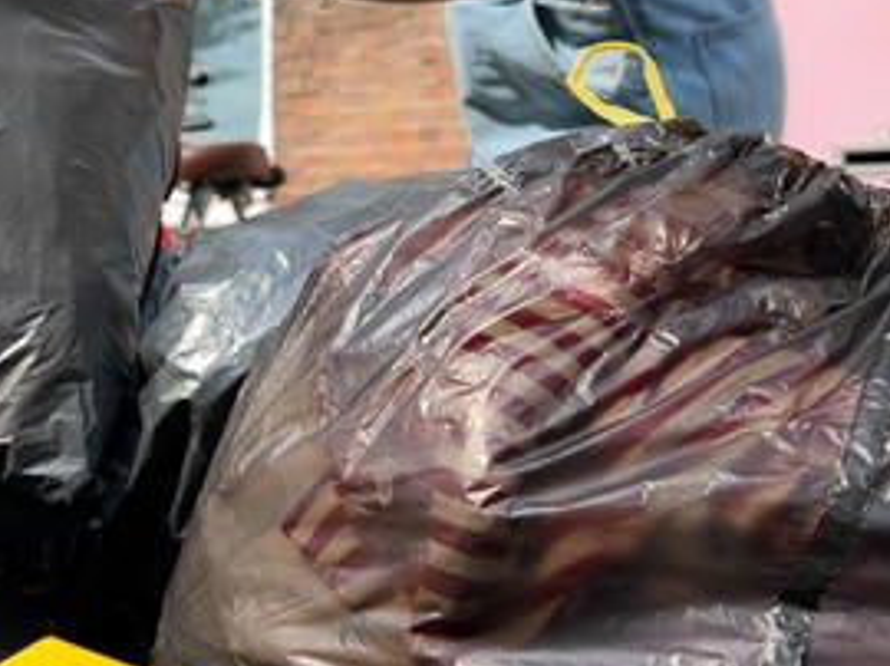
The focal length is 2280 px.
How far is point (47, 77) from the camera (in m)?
1.226
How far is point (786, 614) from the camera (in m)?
0.959
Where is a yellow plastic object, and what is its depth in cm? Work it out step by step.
Position in the image: (608, 107)
Edges: (575, 64), (674, 110)
Size in the image = sqrt((674 - 575)**2 + (110 - 64)**2) = 109 px
True size ~ 6.3 cm
Depth = focal length * true size / size in the image = 2280 * 6.3 / 109 = 131.8 cm
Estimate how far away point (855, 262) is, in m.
1.100
